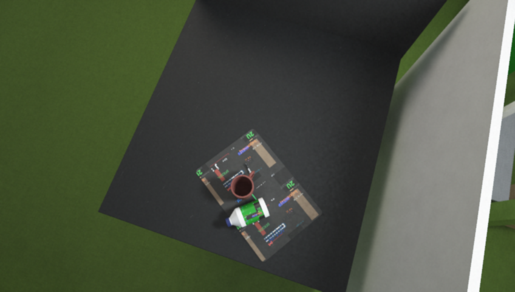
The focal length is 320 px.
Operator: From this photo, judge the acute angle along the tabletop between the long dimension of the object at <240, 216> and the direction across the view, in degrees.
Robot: 22
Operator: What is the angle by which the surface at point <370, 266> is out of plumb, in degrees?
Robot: 0
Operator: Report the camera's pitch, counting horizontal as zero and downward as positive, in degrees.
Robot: 74
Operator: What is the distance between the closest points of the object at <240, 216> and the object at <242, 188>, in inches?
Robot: 0.6
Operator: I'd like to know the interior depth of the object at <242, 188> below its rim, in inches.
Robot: 3.5
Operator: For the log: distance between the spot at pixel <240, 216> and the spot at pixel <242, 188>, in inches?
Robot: 4.7
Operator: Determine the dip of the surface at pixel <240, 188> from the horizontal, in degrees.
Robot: 0
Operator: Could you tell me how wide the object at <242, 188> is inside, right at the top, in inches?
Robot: 2.7
